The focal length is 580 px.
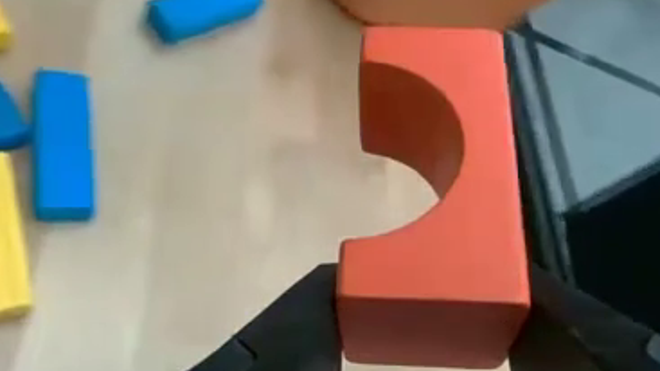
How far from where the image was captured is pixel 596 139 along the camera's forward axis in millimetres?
2062

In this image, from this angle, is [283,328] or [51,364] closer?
[283,328]

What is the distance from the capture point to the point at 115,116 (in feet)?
1.036

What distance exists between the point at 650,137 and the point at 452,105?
249.4 centimetres

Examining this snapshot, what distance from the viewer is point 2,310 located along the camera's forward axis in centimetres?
23.8

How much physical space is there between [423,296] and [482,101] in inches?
1.58

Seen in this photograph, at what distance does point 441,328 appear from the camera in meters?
0.092

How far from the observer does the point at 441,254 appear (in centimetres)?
9.0

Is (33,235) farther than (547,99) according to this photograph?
No

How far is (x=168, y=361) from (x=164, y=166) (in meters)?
0.102

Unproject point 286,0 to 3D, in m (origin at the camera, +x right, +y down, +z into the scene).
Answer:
(-0.030, -0.132, 0.419)

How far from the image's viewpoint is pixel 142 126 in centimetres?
32.0

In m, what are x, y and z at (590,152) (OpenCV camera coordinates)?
(0.927, -0.119, 2.012)

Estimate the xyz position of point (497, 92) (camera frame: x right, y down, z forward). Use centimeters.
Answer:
(3.1, -1.7, 10.7)

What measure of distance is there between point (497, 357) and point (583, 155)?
206.8 cm

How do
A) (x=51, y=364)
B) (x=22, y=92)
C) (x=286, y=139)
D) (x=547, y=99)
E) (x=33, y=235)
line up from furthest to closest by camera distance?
1. (x=547, y=99)
2. (x=286, y=139)
3. (x=22, y=92)
4. (x=33, y=235)
5. (x=51, y=364)

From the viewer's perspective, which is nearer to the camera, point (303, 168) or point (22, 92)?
point (22, 92)

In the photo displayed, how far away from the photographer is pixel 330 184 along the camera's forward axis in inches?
14.11

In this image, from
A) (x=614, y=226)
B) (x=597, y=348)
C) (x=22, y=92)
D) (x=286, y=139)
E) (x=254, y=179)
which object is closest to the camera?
(x=597, y=348)

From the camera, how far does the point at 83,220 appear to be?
10.99 inches

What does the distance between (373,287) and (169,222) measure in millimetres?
230

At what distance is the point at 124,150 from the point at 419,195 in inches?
7.32

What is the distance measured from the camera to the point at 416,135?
124 mm
